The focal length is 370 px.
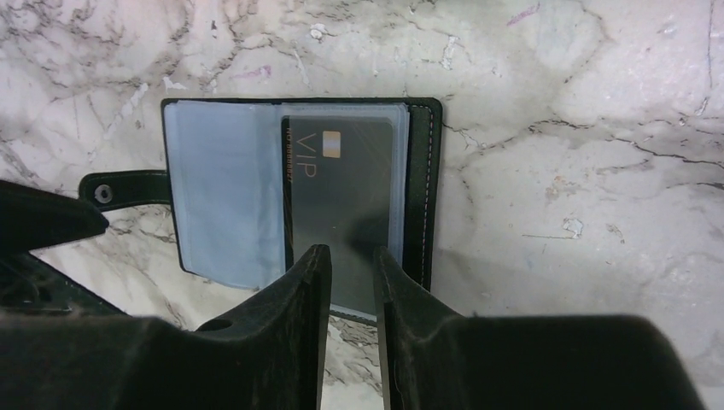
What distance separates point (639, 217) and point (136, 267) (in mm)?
290

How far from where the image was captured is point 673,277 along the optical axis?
12.4 cm

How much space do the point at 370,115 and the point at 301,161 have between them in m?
0.039

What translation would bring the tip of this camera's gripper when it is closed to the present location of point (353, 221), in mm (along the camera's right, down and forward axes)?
(1, -12, 15)

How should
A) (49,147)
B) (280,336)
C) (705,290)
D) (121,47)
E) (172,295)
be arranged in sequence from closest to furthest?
1. (280,336)
2. (705,290)
3. (121,47)
4. (172,295)
5. (49,147)

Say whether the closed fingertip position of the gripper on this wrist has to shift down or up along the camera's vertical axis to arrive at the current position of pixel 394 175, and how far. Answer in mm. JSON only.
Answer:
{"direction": "up", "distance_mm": 32}

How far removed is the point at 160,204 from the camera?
0.232 meters

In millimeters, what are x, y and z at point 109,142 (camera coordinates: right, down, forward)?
(-167, -42, 241)

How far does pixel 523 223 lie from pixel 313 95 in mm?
105

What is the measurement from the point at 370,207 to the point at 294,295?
72mm

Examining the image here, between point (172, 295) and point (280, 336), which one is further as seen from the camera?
point (172, 295)

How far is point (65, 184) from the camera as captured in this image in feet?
0.904

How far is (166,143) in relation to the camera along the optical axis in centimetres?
20.0

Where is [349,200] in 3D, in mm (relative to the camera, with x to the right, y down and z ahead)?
(-6, -3, 162)

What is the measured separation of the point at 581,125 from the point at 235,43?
15.7 cm

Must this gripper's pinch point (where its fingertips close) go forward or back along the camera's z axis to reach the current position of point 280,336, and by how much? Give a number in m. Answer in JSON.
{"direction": "back", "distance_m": 0.083}

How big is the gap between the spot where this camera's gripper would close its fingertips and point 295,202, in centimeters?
4.2

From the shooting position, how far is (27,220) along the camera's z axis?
0.111 metres

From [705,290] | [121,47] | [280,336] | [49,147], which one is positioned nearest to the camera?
[280,336]

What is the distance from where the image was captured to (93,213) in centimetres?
12.3

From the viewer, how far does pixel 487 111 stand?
13.8 centimetres

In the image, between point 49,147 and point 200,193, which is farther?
point 49,147

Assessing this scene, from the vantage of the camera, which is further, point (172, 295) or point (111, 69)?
point (172, 295)

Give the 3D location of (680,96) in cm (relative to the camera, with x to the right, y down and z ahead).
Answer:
(9.8, -3.4, 11.3)

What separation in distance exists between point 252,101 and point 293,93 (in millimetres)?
25

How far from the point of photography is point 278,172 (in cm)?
17.4

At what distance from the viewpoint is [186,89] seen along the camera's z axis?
0.660 ft
